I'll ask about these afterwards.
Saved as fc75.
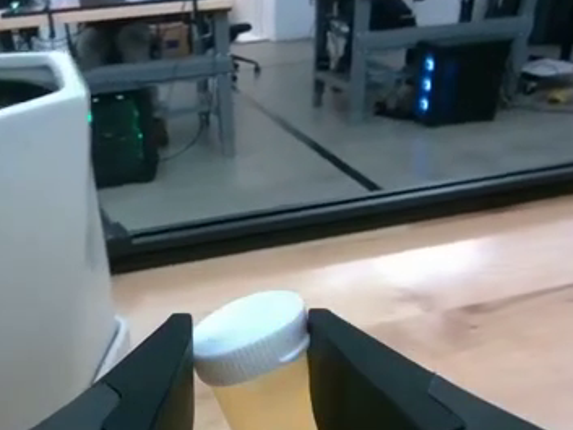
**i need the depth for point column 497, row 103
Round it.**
3.7 metres

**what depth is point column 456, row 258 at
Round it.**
0.3 metres

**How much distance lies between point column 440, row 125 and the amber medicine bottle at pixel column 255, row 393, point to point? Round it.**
3.7 metres

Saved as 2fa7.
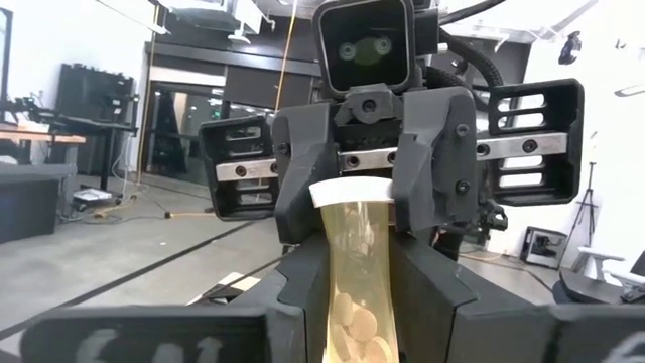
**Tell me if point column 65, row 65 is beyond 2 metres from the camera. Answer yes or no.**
yes

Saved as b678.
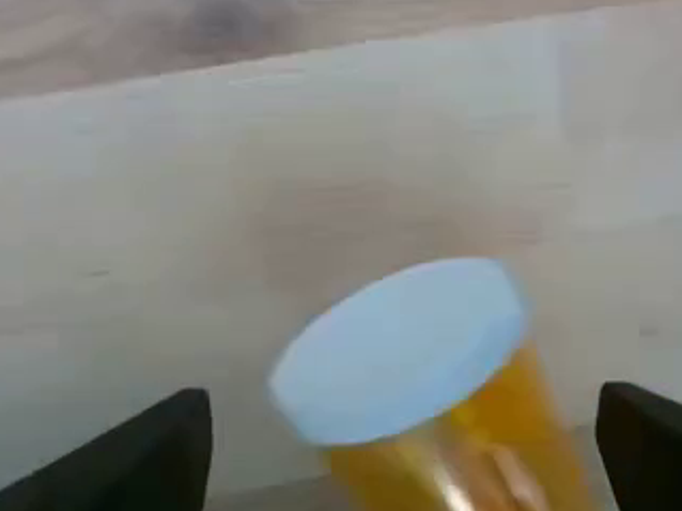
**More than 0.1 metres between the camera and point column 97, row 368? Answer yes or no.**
yes

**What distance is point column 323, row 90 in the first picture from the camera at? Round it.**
4.5 metres

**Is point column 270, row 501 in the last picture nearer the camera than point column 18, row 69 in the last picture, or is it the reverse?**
point column 18, row 69 in the last picture

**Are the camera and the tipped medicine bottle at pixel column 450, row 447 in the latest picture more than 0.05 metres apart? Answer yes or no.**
yes

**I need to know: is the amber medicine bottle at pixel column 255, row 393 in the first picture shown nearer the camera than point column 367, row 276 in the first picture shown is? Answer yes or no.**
yes

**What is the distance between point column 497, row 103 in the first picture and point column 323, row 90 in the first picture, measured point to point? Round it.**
1.3 metres

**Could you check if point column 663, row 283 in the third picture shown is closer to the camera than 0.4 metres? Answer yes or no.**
yes

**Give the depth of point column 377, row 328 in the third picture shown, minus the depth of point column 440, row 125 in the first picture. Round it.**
-3.5 metres

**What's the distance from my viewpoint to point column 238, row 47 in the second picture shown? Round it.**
5.1 metres

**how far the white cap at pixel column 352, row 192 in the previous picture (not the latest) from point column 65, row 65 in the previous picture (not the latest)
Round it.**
4.9 metres

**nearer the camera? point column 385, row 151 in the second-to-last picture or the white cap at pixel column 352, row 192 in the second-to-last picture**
the white cap at pixel column 352, row 192 in the second-to-last picture

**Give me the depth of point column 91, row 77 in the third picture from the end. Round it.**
2.6 metres

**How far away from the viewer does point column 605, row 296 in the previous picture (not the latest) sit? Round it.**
2.0 metres

